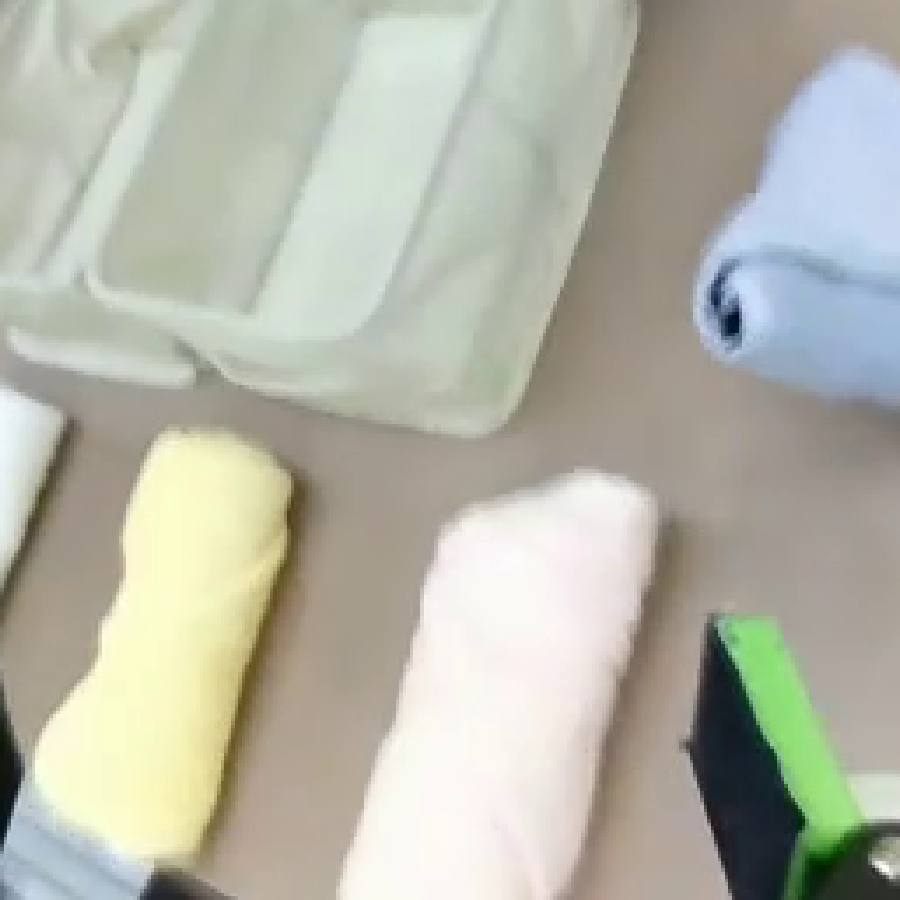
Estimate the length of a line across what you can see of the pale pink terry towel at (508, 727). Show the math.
Physical span: about 9.2 cm
Endpoints: (400, 696), (599, 753)
Span in the image = sqrt((599 - 400)^2 + (753 - 696)^2) = 207 px
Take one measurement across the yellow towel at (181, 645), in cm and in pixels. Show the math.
Physical span: about 7.9 cm
Endpoints: (106, 620), (245, 667)
Span in the image = sqrt((245 - 106)^2 + (667 - 620)^2) = 147 px
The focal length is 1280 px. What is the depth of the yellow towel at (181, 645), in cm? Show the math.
Depth = focal length * physical span / span in the image = 1280 * 7.9 / 147 = 68.8 cm
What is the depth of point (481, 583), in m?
0.555
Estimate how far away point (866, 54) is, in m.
0.595
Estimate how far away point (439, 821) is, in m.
0.512
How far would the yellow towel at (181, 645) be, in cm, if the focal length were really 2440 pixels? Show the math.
Depth = focal length * physical span / span in the image = 2440 * 7.9 / 147 = 131.1 cm
